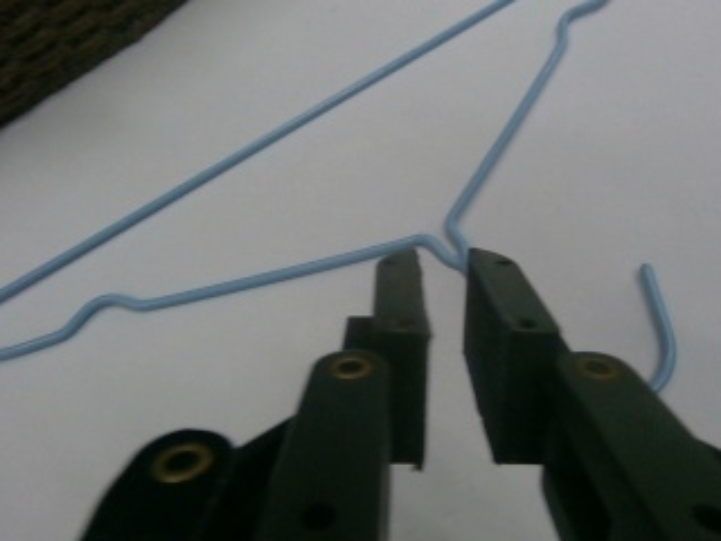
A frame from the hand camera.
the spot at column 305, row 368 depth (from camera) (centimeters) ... 19
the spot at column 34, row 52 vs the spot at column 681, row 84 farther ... spot at column 34, row 52
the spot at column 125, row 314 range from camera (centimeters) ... 22
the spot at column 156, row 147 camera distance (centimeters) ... 27
